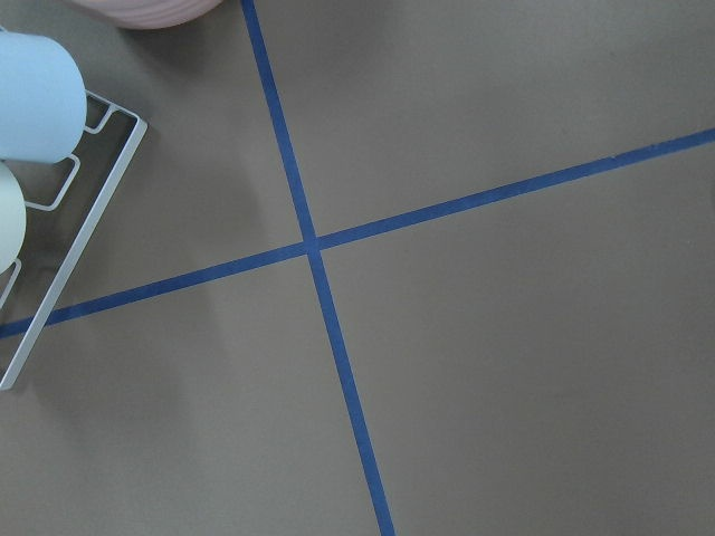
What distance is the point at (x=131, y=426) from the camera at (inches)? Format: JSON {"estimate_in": 15.2}
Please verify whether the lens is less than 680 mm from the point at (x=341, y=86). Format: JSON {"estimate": true}
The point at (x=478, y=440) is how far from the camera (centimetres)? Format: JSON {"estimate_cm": 37.5}
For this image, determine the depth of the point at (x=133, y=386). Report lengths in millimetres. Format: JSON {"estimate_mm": 388}
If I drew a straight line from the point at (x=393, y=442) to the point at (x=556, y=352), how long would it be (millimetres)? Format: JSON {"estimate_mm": 136}
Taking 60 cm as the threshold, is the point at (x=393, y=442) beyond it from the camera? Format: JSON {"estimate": false}
